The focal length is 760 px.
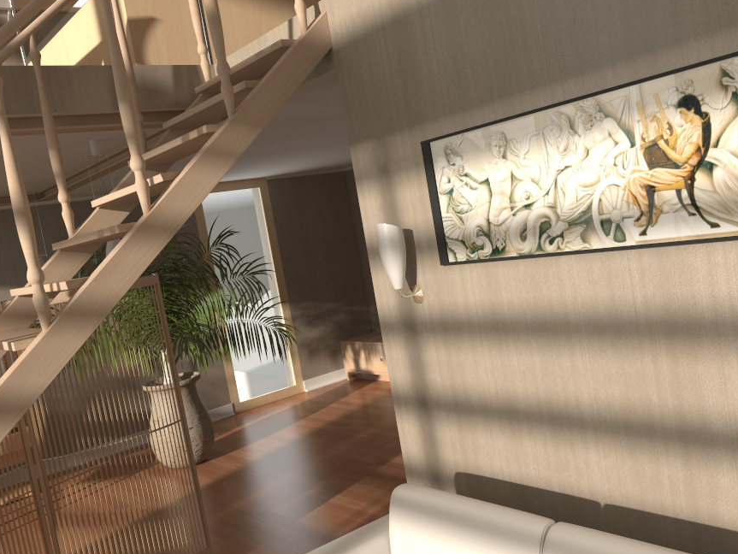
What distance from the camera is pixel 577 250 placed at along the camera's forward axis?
245cm

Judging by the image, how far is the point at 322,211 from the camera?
28.6 ft

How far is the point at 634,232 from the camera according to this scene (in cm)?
229

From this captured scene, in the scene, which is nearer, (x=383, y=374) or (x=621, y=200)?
(x=621, y=200)

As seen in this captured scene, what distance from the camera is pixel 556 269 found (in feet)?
8.40

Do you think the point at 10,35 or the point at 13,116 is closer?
the point at 10,35

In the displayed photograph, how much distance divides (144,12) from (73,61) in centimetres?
112

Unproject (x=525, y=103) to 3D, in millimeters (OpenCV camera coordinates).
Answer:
(525, -580, 2542)

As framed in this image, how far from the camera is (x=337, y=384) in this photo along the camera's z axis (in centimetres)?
854

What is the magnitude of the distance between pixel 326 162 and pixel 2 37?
5.22 metres

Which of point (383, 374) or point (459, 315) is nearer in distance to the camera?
point (459, 315)

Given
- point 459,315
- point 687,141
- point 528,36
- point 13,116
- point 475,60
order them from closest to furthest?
point 687,141 → point 528,36 → point 475,60 → point 459,315 → point 13,116

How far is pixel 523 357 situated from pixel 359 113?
126 centimetres

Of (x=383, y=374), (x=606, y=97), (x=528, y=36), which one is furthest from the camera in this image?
(x=383, y=374)

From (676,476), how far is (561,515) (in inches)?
21.1

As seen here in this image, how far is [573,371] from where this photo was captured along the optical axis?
8.46 feet

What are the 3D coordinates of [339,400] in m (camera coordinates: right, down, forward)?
(-0.30, 1.26, 7.71)

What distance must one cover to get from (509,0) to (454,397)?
1.52 metres

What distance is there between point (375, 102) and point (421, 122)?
0.29m

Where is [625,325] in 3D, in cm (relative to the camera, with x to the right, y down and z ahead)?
(81, 15, 238)

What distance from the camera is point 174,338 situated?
613cm

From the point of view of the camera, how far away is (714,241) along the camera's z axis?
2.11 meters

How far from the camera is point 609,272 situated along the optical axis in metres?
2.40
